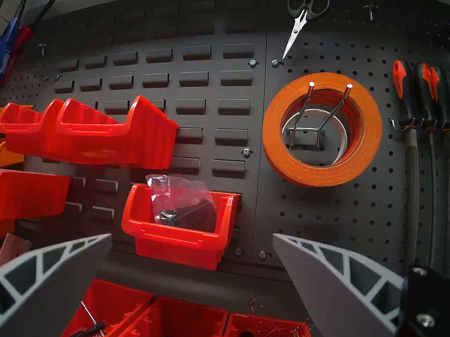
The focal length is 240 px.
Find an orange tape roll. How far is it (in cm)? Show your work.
Position in the image: (361, 112)
Opposite edges: (262, 129), (382, 129)
Apparent size = 382 - 262 = 120 px
True size ≈ 11.6 cm
Distance from the camera = focal length × true size / apparent size = 240 × 11.6 / 120 = 23.2 cm
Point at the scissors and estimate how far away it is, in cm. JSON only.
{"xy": [304, 15], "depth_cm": 31.6}
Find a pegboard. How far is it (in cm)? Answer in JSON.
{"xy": [215, 28], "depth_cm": 40.9}
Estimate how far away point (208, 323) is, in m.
0.315
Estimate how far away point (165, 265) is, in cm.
38.6
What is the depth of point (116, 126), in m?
0.248
